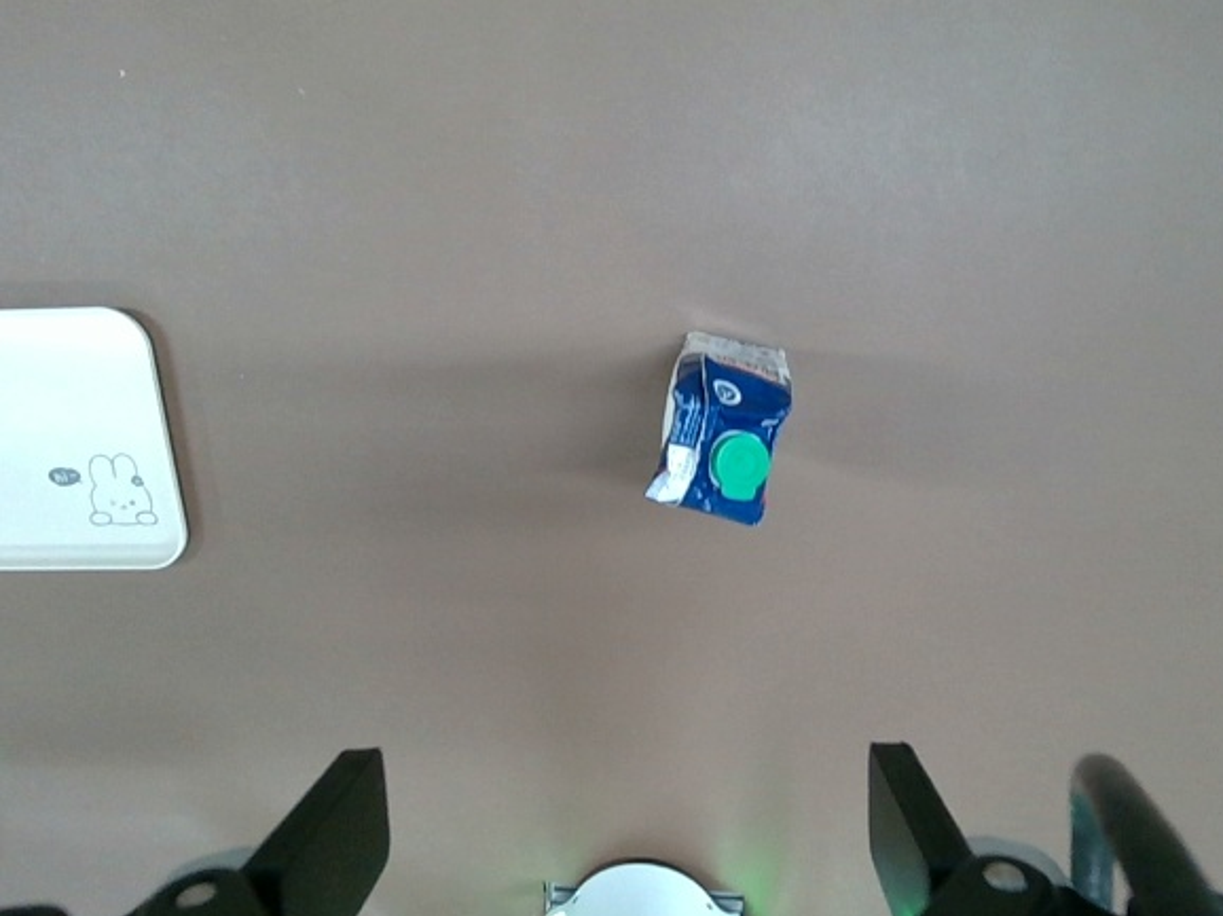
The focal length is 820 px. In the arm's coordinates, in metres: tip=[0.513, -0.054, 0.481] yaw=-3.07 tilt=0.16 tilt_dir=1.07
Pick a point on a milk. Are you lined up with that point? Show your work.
Milk: pixel (724, 432)
Spot straight below the gripper: (704, 436)
Offset right in the picture ~ 0.010 m
Offset up in the picture ~ 0.002 m
Picture right, in the arm's axes = (cos(yaw), sin(yaw)) = (cos(-3.07), sin(-3.07)) = (-0.997, -0.072)
Picture up, in the arm's axes = (-sin(yaw), cos(yaw)) = (0.072, -0.997)
Move = offset right * picture right + offset up * picture up = 0.010 * (-0.997, -0.072) + 0.002 * (0.072, -0.997) = (-0.010, -0.003) m
Goal = tip + move = (0.513, -0.054) + (-0.010, -0.003) = (0.503, -0.057) m
Length of the move = sqrt((-0.010)**2 + (-0.003)**2) = 0.010 m
Lined up (within 0.02 m)? 0.010 < 0.02, so yes
